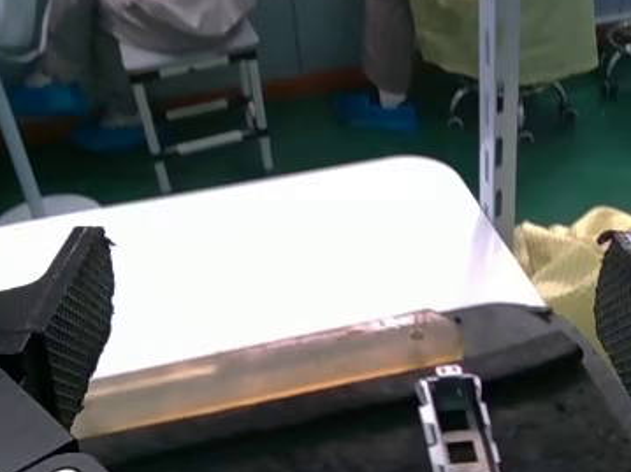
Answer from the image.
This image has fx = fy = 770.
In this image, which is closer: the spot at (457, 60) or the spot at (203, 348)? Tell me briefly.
Going with the spot at (203, 348).
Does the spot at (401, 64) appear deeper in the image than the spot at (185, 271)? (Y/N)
Y
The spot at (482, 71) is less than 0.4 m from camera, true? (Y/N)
N
